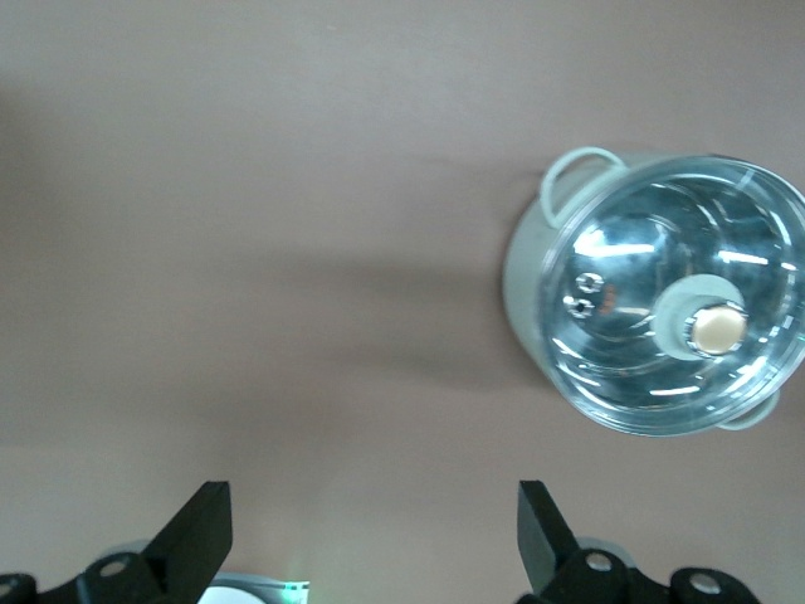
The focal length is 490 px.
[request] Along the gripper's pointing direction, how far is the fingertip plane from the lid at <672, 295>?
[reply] 8.2 inches
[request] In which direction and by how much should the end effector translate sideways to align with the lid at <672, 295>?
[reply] Right 8.3 inches
